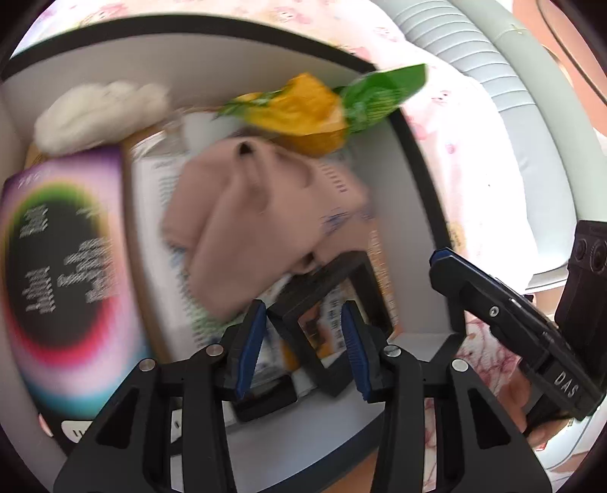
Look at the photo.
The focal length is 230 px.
Prompt: camera to the pink cartoon-print blanket seen at (455,125) distance pls
Response: approx. 0.287 m

Prompt: What distance is the surface at (252,105) from the camera at?
Response: approx. 0.119 m

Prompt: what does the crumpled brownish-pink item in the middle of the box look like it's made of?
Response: soft fabric

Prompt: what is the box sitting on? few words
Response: a pink and white printed cloth

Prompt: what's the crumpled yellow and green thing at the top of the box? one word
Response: wrapper

